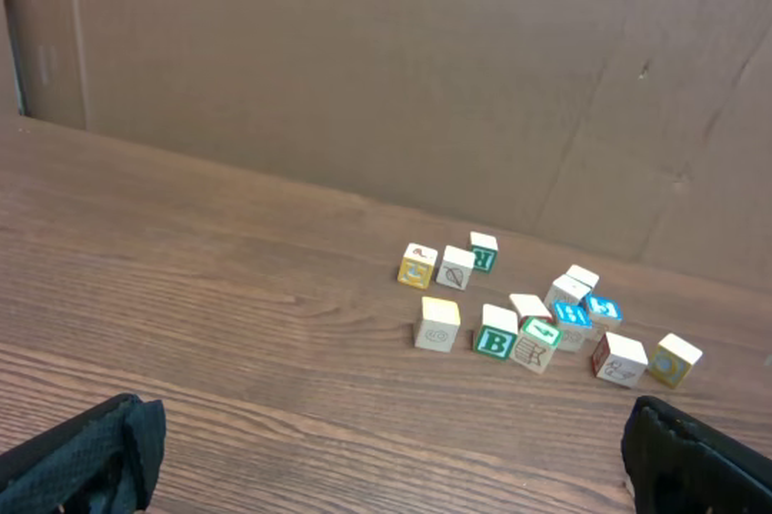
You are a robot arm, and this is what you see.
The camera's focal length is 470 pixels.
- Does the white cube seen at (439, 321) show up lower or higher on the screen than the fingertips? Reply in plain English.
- In the 2D image, the white cube seen at (439, 321) appears higher than the fingertips.
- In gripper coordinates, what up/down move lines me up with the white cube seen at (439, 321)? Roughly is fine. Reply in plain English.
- The up/down offset of the white cube seen at (439, 321) from the tool axis, in the end effector's frame, is 0.13m down.
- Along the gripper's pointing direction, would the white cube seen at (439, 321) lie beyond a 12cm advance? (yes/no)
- yes
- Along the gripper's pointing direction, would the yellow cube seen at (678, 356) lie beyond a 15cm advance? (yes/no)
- yes
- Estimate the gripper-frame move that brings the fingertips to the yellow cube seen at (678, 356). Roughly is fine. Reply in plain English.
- Measured from the fingertips in the tool frame, the yellow cube seen at (678, 356) lies 0.26m right, 0.18m down and 0.25m forward.
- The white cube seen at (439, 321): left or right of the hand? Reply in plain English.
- The side of the gripper that the white cube seen at (439, 321) is on is the right.
